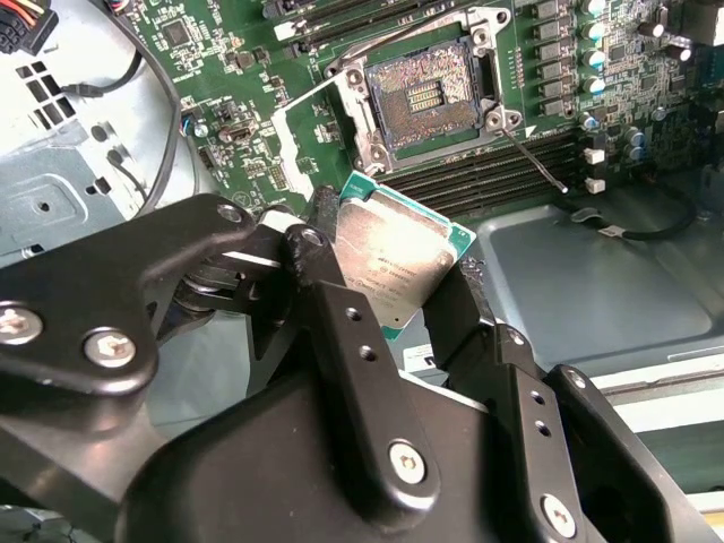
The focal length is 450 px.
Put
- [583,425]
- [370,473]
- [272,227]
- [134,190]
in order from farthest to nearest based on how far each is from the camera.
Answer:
1. [134,190]
2. [272,227]
3. [583,425]
4. [370,473]

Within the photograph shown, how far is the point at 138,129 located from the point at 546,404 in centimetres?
28.3

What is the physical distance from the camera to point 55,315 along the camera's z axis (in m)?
0.06

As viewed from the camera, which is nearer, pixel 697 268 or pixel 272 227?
pixel 272 227

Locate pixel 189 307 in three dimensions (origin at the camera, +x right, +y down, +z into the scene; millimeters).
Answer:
(-42, 9, 110)

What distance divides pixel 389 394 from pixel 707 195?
0.26 m

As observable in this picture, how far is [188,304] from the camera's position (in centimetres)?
10.9

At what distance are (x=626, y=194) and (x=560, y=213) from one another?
4.0 centimetres

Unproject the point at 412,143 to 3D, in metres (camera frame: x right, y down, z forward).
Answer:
(0.031, -0.077, 0.271)

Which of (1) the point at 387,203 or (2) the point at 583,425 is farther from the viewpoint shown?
(1) the point at 387,203

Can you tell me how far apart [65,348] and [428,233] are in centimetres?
10.4

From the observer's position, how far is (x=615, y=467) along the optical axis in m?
0.09

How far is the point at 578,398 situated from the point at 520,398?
0.84 inches

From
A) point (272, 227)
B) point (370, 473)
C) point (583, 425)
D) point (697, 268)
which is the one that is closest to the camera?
point (370, 473)

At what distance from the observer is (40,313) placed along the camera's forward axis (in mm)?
63

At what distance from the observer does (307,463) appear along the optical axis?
6.5 cm

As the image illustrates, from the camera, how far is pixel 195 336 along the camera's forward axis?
11.96 inches

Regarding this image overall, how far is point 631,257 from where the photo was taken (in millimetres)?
243

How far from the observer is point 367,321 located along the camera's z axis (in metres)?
0.09

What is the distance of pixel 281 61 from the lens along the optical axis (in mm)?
248

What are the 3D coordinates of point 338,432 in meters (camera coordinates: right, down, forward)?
(-0.003, 0.025, 0.069)

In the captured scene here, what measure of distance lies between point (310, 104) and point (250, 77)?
0.04m

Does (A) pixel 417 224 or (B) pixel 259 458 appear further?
(A) pixel 417 224
